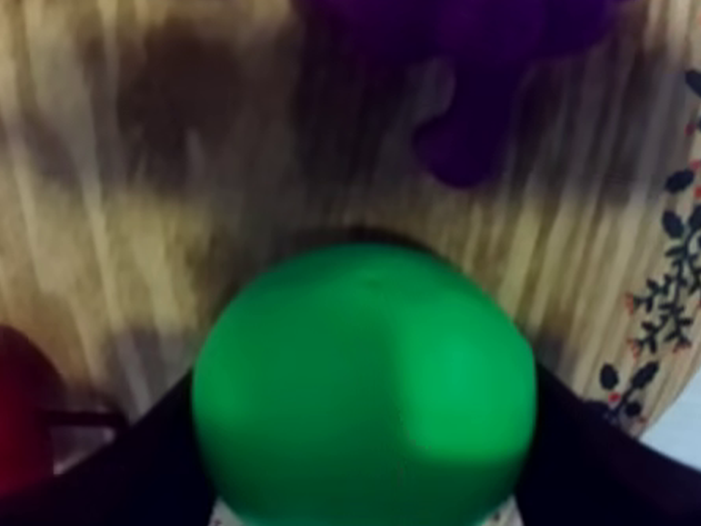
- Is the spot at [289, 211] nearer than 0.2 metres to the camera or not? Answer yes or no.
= Yes
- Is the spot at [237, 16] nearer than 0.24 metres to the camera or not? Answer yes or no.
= Yes
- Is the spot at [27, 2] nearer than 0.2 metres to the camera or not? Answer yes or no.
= Yes
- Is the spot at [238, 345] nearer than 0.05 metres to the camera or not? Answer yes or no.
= No
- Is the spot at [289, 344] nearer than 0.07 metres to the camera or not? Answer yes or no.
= No
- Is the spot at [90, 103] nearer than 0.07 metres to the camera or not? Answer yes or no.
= No
